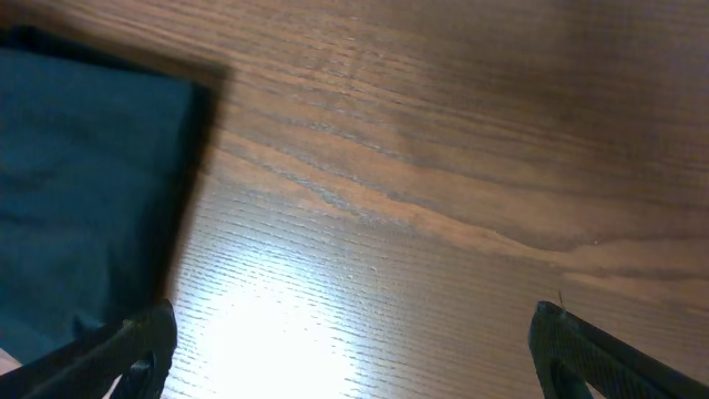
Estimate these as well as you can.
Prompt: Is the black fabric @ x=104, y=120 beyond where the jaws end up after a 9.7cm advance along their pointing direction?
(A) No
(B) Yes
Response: (B) Yes

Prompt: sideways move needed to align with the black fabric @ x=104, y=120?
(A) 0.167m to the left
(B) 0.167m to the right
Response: (A) 0.167m to the left

